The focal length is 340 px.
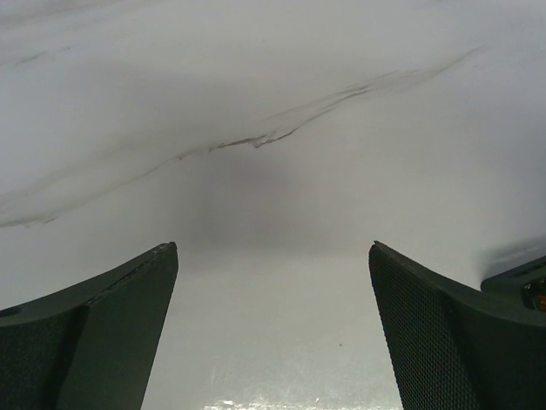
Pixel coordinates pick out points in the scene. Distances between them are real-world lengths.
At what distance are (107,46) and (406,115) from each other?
20.9 cm

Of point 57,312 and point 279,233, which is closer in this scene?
point 57,312

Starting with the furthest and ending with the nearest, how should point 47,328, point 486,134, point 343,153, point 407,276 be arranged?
point 486,134
point 343,153
point 407,276
point 47,328

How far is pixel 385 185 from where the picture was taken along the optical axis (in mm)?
237

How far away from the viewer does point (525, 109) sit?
10.48 inches

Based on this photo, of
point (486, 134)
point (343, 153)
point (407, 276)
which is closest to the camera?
point (407, 276)

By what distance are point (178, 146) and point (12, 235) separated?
0.109 metres

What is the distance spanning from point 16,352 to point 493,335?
8.8 cm

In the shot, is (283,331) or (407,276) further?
(283,331)

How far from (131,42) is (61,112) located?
6.3cm

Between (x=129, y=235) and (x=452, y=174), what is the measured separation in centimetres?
22.6

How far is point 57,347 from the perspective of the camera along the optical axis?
7.3 centimetres

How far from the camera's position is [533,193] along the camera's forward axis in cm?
25.8

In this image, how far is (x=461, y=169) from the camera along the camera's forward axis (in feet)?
0.818

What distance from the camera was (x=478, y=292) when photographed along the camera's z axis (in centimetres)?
8.9

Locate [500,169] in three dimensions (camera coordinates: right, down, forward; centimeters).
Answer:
(17.2, -2.7, 25.5)

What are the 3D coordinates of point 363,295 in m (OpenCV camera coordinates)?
(0.060, 0.060, 0.225)

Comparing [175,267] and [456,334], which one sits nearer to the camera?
[456,334]

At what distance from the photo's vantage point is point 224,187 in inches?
8.61

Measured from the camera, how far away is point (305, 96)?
0.236m

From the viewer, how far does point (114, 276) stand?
104 mm

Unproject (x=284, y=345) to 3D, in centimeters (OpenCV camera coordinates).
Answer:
(0.7, 8.8, 21.2)

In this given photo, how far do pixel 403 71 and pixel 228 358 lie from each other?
0.233m
